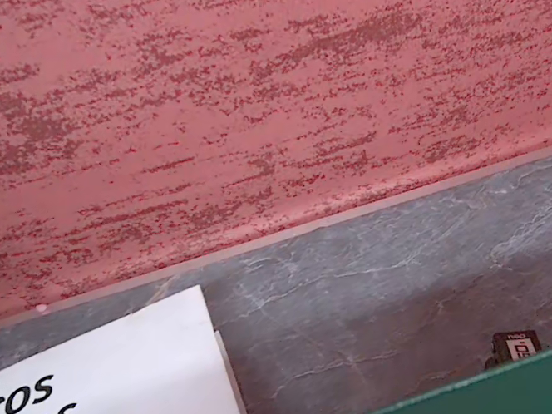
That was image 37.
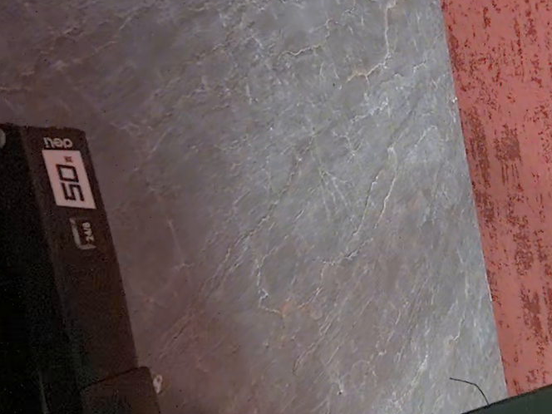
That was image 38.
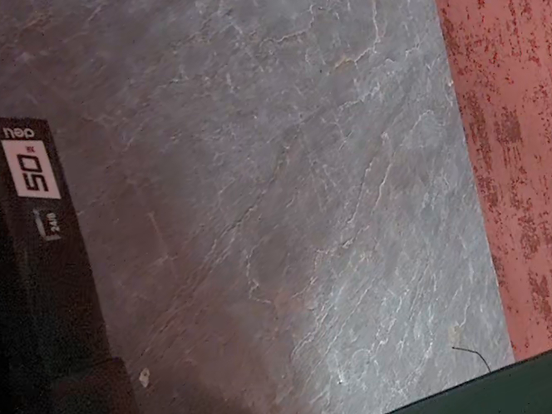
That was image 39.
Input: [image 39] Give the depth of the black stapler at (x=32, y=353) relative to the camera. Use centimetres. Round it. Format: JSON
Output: {"answer_cm": 19}
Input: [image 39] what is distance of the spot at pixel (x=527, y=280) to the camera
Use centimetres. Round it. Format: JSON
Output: {"answer_cm": 68}
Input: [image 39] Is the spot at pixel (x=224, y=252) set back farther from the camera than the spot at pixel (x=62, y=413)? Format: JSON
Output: {"answer": true}
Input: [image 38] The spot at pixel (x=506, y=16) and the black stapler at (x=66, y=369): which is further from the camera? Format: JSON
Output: {"answer": "spot at pixel (x=506, y=16)"}
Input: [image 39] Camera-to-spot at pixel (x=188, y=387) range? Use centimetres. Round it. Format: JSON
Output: {"answer_cm": 29}
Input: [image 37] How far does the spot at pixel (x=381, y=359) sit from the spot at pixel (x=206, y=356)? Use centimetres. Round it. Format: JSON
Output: {"answer_cm": 10}
